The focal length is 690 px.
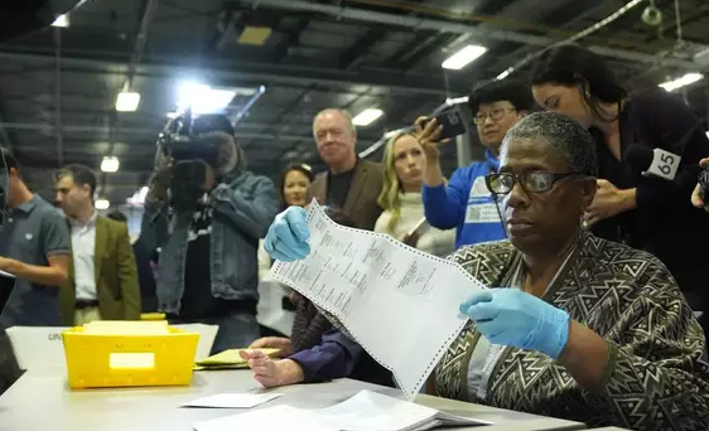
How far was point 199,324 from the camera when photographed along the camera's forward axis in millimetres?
2179

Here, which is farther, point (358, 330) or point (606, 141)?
point (606, 141)

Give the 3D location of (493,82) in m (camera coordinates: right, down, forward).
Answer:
(0.46, -0.44, 2.25)

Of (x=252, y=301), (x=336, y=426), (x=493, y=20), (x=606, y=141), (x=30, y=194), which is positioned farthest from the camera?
(x=493, y=20)

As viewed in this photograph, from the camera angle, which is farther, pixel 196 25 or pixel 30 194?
pixel 196 25

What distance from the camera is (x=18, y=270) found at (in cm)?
281

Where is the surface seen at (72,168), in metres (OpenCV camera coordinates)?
(-1.49, -0.25, 3.59)

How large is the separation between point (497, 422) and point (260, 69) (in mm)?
7004

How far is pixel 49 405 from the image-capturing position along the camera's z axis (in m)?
1.22

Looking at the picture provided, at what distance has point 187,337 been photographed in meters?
1.48

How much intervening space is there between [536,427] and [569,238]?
19.9 inches

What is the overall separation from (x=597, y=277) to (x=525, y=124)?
13.0 inches

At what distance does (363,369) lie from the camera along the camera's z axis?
183cm

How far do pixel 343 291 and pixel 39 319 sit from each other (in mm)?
2289

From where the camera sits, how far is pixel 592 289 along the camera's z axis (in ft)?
4.06

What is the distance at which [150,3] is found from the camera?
6.03 meters

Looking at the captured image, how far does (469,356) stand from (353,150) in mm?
1732

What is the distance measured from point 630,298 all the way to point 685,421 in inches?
8.4

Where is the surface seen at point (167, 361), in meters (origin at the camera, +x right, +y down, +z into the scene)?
(-0.40, 0.31, 1.47)

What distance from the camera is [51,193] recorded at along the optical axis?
43.5 feet

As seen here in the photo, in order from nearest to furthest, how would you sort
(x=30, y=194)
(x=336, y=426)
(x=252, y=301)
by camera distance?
1. (x=336, y=426)
2. (x=252, y=301)
3. (x=30, y=194)

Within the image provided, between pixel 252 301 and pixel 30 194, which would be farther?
pixel 30 194

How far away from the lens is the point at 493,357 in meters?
1.27
